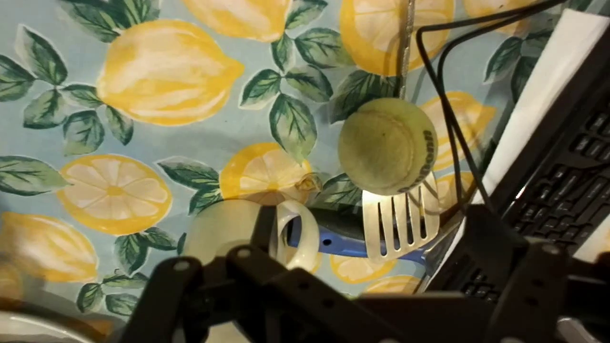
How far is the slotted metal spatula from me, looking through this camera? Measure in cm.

29.1

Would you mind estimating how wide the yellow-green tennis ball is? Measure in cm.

6.2

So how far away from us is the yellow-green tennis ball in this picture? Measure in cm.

20.7

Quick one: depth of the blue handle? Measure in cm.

28.5

